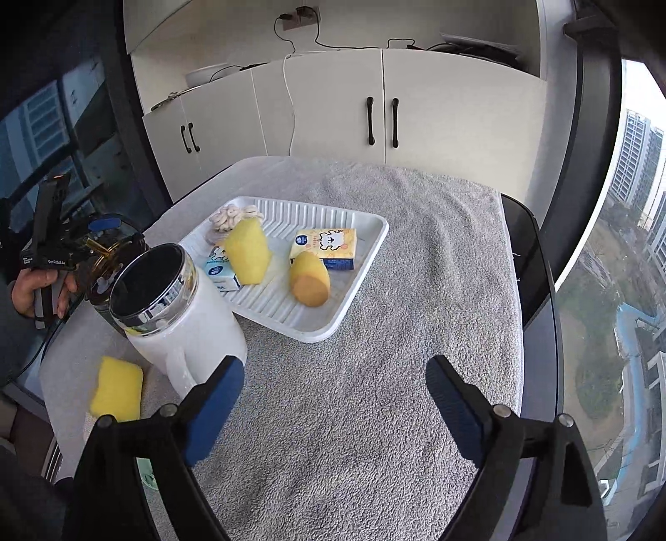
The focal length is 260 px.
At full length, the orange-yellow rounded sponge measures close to 6.0cm.
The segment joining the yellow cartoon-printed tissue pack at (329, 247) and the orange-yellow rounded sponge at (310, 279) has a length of 5.5cm.
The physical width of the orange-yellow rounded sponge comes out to 4.0cm.
